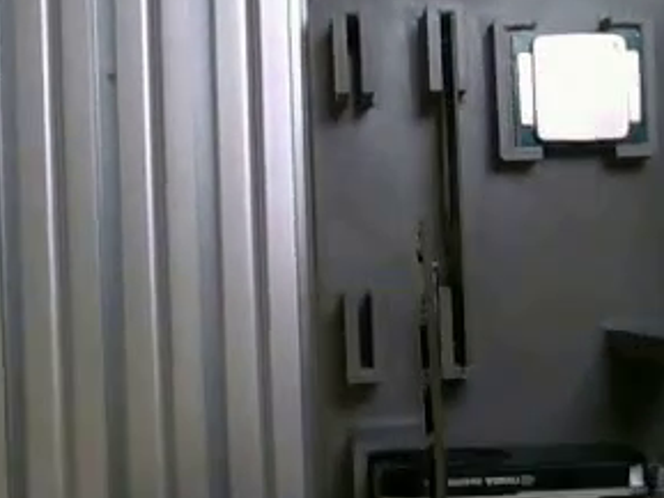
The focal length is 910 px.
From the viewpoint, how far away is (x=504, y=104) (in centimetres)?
35.7

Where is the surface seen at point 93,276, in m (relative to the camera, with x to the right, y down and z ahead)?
(-0.096, 0.012, 0.370)

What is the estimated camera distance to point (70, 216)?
1.219 feet

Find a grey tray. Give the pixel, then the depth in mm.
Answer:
(561, 297), 364 mm

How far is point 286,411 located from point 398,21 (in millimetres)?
165

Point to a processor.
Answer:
(580, 90)

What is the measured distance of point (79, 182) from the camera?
1.223 ft

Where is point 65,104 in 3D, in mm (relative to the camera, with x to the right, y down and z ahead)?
(-107, -58, 374)

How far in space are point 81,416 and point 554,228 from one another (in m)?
0.207

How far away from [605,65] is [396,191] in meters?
0.096

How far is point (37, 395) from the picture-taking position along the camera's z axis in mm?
368

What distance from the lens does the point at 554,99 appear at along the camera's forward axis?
35.4 centimetres

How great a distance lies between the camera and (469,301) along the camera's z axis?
1.187 ft

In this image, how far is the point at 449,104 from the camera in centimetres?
36.3

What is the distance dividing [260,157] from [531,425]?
0.510 feet

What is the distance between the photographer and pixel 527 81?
355 mm
